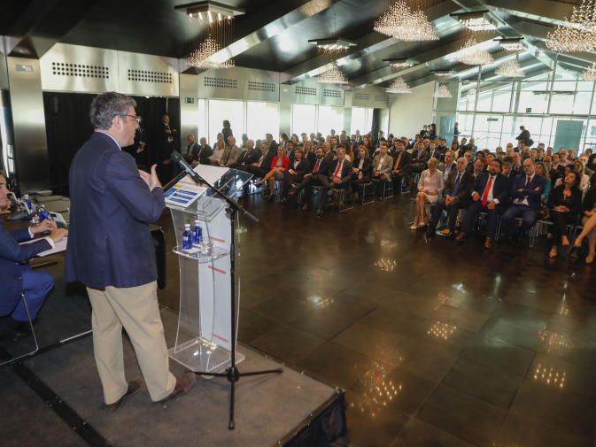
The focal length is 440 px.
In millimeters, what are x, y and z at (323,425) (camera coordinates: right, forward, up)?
(141, 2403, -1113)

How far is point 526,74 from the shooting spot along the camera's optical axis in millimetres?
17060

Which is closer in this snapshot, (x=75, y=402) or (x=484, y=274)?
(x=75, y=402)

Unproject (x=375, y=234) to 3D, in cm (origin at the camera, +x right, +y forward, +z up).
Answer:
(122, 689, -17)

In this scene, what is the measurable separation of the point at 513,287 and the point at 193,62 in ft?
27.2

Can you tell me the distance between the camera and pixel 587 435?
2544mm

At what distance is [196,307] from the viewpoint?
3.08 metres

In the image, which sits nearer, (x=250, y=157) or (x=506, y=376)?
(x=506, y=376)

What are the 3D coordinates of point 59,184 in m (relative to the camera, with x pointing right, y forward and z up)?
(-5.40, 9.90, 0.88)

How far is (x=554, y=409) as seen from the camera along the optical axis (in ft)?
9.12

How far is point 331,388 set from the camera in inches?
103

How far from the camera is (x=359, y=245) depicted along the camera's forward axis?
20.5 ft

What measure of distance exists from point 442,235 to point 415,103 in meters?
14.7

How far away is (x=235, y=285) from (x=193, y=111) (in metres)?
10.1

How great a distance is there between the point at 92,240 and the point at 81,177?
1.00 ft

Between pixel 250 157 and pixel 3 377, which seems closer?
pixel 3 377

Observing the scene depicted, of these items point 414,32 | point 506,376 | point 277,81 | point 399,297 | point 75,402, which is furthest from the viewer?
point 277,81

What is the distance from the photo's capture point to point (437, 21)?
11.3 meters

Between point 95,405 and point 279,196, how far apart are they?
6.94 metres

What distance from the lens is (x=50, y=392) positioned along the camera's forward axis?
2616mm

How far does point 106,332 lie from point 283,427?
1067 mm

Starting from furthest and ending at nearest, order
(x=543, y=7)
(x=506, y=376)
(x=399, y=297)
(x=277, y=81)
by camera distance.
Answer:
(x=277, y=81) > (x=543, y=7) > (x=399, y=297) > (x=506, y=376)

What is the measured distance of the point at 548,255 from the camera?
6042 mm
